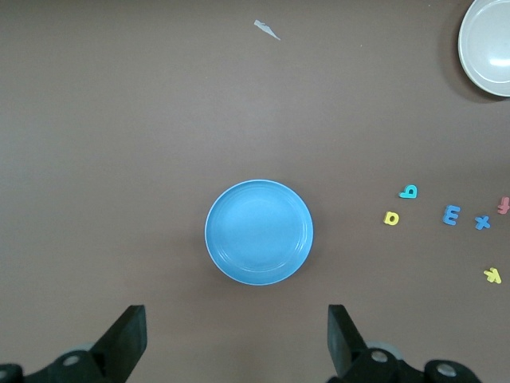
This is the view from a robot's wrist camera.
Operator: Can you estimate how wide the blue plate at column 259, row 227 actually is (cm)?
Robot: 19.6 centimeters
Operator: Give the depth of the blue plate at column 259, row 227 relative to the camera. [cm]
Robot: 58.0 centimeters
